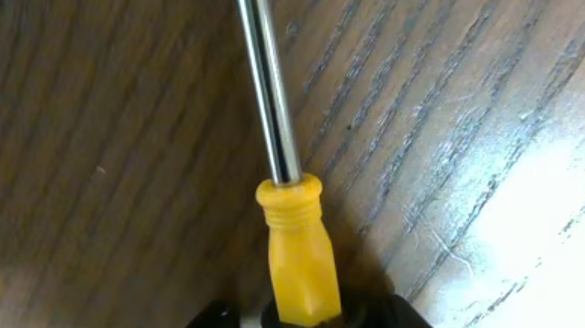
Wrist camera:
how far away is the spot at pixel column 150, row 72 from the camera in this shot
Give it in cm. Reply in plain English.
Approximately 8.2 cm.
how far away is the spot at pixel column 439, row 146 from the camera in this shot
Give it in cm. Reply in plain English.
Approximately 8.4 cm.
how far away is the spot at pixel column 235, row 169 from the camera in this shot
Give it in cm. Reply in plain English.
Approximately 8.7 cm.
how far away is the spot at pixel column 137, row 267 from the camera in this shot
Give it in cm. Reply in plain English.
Approximately 9.5 cm.
